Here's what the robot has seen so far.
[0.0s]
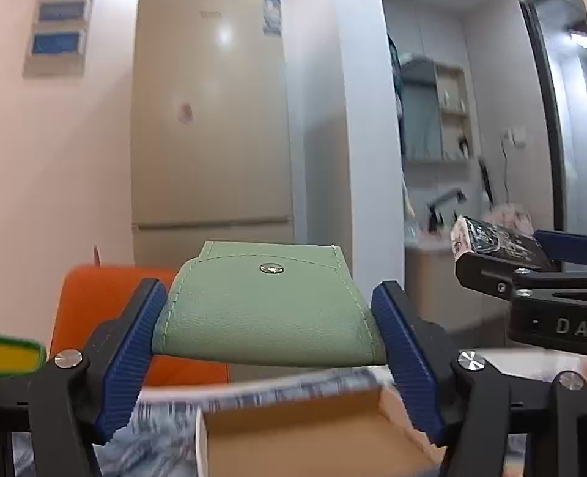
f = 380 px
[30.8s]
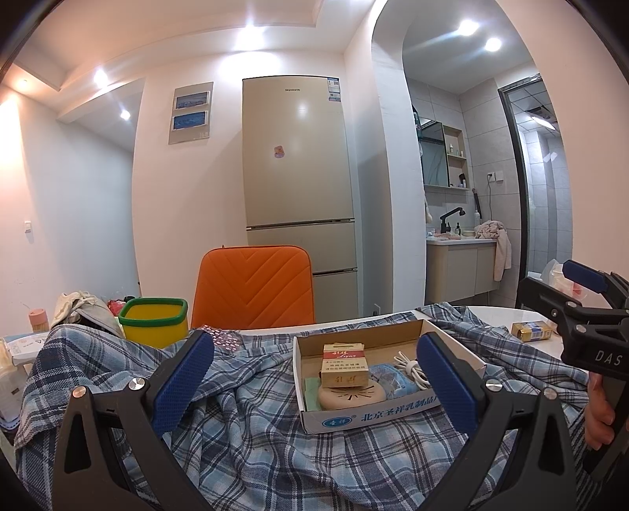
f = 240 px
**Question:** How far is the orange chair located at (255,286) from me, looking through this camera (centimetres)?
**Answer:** 61.0 centimetres

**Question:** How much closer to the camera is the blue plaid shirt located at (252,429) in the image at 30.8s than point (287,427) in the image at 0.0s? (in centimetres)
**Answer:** 22.4 centimetres

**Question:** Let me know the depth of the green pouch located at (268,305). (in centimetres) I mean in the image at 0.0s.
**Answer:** 11.8 centimetres

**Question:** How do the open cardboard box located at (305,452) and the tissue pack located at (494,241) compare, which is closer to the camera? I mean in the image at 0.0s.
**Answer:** the tissue pack

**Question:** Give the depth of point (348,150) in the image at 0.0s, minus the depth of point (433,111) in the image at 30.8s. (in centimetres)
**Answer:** -31.7 centimetres

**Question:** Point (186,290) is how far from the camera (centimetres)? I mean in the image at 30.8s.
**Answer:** 154.7 centimetres

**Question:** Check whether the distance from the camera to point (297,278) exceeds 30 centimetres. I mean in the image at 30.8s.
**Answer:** yep

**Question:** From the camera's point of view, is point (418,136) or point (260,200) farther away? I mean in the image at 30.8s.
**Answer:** point (418,136)

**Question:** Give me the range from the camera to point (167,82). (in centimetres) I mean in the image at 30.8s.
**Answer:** 126.1 centimetres

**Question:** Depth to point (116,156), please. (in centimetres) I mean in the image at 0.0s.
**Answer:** 148.6 centimetres

